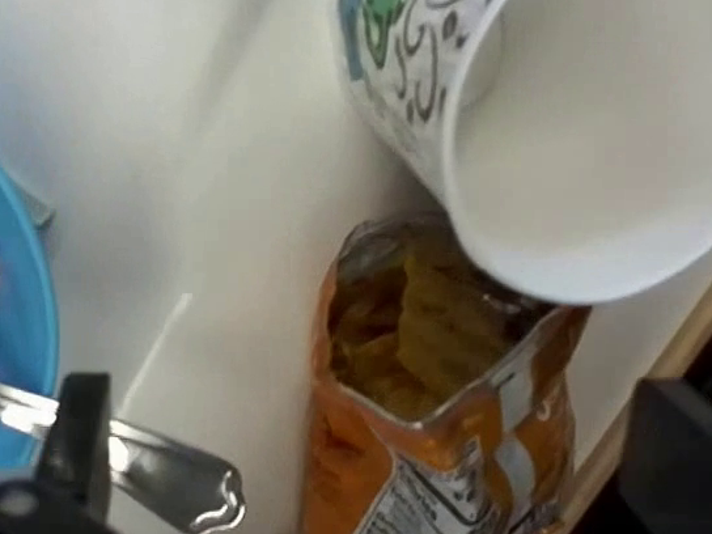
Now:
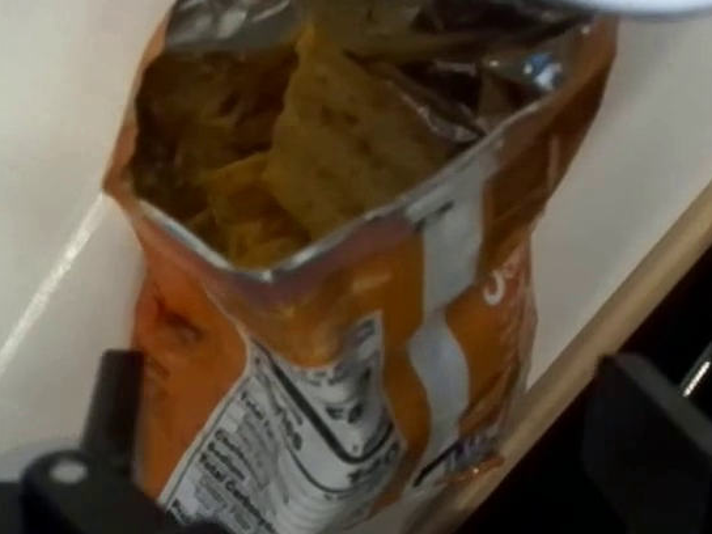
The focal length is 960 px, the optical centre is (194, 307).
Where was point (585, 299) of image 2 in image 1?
[612, 401]
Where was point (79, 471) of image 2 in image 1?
on the gripper
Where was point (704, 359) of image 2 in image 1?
hidden
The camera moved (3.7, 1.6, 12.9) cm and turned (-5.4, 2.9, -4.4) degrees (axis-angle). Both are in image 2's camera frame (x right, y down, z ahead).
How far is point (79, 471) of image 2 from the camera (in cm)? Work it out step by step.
Same point in image 1: it moves with the camera, so can't triangulate
Depth by eye ≈ 12.1 cm
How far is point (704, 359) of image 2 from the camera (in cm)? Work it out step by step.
Same point in image 1: hidden, so can't triangulate
Depth by eye ≈ 26.8 cm
